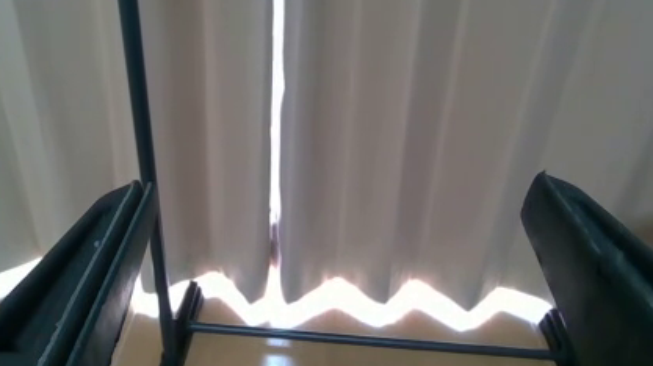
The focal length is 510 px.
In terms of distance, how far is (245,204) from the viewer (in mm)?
929

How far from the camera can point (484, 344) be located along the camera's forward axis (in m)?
0.997

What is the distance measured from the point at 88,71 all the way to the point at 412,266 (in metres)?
0.694

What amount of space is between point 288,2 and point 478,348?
28.04 inches

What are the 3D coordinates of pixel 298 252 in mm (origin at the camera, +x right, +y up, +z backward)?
(-55, -135, -980)

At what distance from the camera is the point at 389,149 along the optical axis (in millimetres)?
873

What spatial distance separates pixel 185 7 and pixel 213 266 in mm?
513

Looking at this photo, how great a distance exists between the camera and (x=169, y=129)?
87.7 cm

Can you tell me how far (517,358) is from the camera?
972 mm

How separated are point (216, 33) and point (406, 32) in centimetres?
29.2

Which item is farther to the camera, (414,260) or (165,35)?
(414,260)

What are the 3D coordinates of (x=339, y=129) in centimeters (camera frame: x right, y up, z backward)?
(2.0, 9.1, -87.6)

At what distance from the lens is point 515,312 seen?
1.068m

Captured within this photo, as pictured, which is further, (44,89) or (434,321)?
(434,321)

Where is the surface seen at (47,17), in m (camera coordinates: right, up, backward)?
(-0.420, 0.249, -0.762)

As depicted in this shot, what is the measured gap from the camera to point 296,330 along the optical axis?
3.224ft

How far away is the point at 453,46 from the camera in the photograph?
81.0 cm

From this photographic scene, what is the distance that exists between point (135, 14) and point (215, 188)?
0.421 meters

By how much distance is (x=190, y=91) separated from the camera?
0.860m

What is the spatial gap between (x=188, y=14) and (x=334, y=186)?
14.83 inches

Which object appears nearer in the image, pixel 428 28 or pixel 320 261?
pixel 428 28
